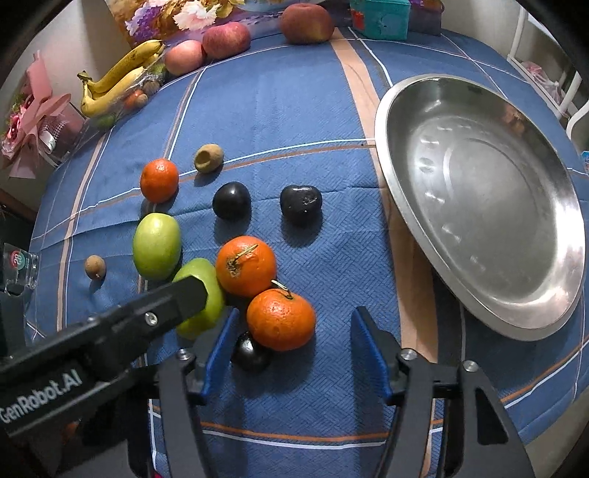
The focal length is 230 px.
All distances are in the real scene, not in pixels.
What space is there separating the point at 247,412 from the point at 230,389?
0.062 feet

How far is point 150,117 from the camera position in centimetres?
23.3

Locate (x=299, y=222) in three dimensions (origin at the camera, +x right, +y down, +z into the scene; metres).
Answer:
(0.004, -0.019, 0.139)

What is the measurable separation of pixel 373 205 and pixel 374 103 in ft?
0.35

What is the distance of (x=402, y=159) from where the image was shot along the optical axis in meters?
0.14

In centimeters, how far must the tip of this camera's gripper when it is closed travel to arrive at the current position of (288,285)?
1.9

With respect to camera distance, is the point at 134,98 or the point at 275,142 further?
the point at 134,98

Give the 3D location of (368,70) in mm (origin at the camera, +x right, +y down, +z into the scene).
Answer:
(80, -194, 171)

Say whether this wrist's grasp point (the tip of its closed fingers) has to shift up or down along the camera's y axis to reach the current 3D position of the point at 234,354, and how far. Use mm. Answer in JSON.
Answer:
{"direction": "down", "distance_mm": 22}

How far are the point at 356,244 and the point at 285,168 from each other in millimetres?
76

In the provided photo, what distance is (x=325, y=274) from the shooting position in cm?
13.5

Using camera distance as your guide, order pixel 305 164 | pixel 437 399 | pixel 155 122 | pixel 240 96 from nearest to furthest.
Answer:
pixel 437 399
pixel 305 164
pixel 240 96
pixel 155 122

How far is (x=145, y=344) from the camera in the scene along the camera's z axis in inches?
2.71

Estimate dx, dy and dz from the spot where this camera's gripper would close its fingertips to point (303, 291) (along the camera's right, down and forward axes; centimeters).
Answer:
(0.5, -1.3, 0.6)

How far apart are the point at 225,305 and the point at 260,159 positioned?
0.11 meters

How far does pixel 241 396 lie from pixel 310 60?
1.089 feet

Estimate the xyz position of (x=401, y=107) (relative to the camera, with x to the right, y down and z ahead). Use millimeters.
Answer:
(82, -111, 131)

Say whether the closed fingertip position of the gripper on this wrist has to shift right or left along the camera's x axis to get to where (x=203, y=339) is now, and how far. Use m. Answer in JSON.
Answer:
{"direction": "left", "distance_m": 0.038}

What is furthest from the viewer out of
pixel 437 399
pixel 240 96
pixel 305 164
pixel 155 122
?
pixel 155 122

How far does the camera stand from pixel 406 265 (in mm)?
126

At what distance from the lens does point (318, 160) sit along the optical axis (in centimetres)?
15.6

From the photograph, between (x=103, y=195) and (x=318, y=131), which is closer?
(x=318, y=131)

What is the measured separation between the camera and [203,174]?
176 mm

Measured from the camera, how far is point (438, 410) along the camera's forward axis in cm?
9.5

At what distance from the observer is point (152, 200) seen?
165 millimetres

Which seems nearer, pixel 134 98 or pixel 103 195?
pixel 103 195

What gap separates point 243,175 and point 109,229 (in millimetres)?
170
